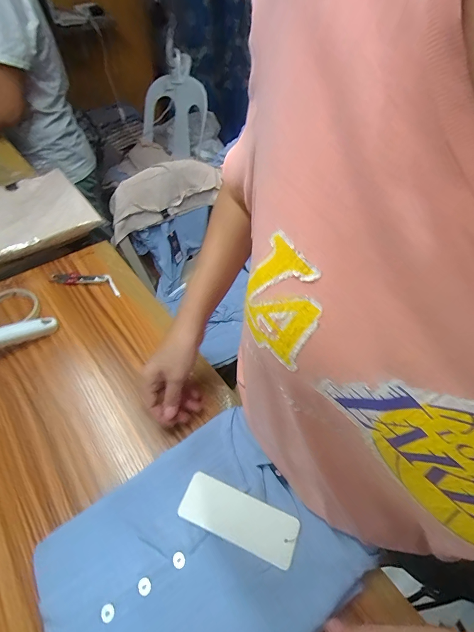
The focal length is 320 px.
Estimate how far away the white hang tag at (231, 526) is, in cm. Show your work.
Endpoints: (185, 491), (295, 546)
Physical span: about 12.7 cm
Apparent span = sqrt((295 - 185)^2 + (546 - 491)^2) = 123 px
Depth = focal length * physical span / apparent span = 320 * 12.7 / 123 = 33.0 cm
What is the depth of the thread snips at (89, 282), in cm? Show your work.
Endpoints: (51, 277), (120, 293)
Physical span: about 12.4 cm
Apparent span = sqrt((120 - 51)^2 + (293 - 277)^2) = 71 px
Depth = focal length * physical span / apparent span = 320 * 12.4 / 71 = 55.9 cm
